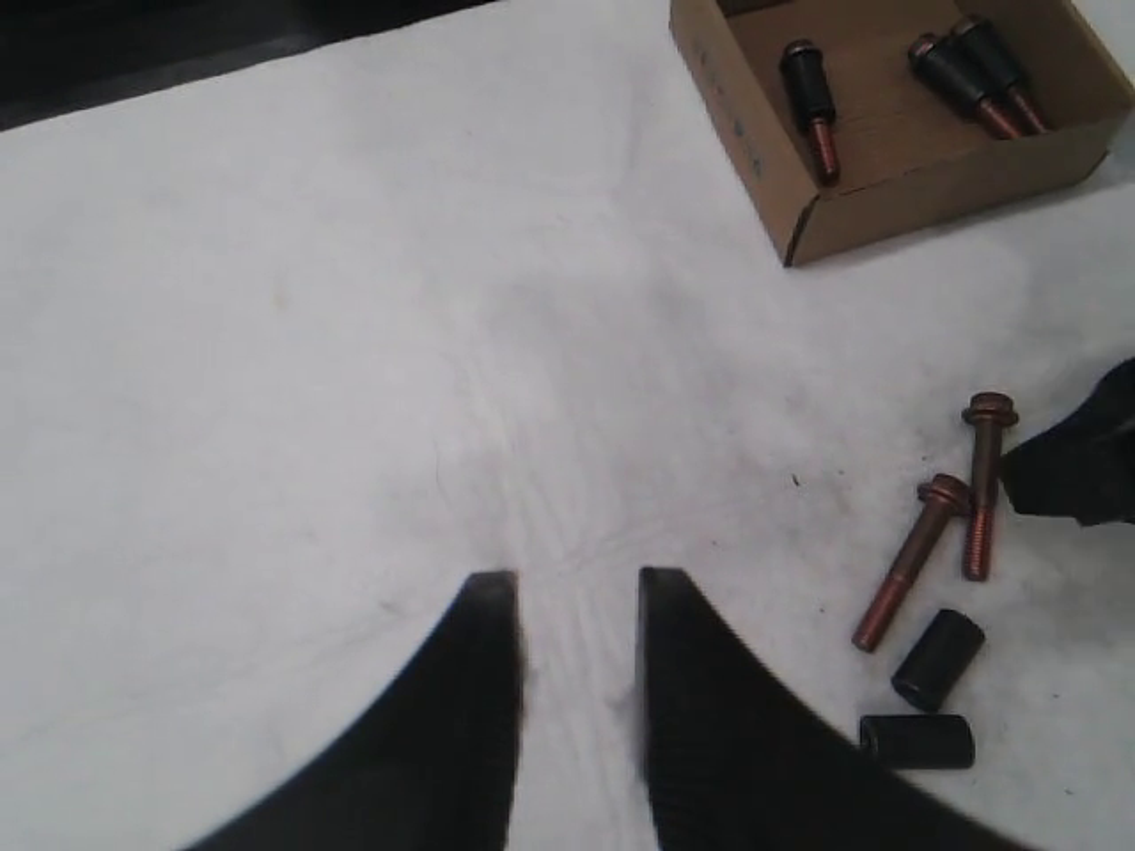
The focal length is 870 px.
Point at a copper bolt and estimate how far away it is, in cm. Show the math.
Position in the image: (944, 495)
Opposite edges: (857, 628), (957, 479)
Size in the image = √((957 − 857)² + (628 − 479)²) = 179 px
True size ≈ 6.7 cm
Depth = focal length × true size / size in the image = 870 × 6.7 / 179 = 32.6 cm
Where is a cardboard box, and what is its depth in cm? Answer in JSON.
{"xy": [924, 167], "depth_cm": 33.8}
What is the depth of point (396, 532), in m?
0.337
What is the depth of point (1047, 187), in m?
0.382
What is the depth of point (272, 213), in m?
0.395
